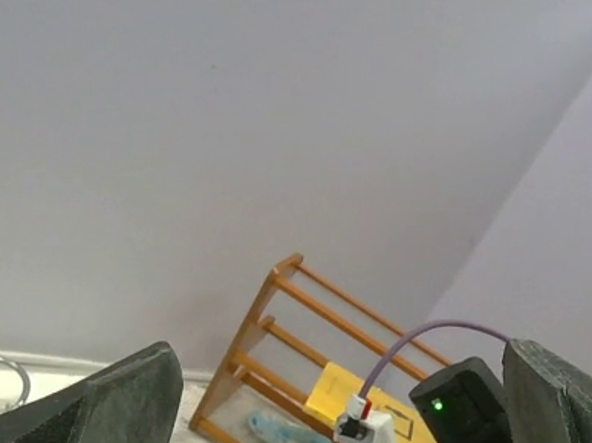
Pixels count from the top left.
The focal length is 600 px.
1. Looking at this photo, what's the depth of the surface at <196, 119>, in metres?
Its depth is about 0.831m.
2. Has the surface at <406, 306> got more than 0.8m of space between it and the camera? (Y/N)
Y
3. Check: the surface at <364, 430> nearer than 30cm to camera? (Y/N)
N
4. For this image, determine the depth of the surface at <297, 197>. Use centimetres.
Its depth is about 95.7cm.
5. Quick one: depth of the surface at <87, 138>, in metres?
Somewhere near 0.793m.
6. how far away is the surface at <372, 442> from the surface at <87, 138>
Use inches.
20.5in or so.
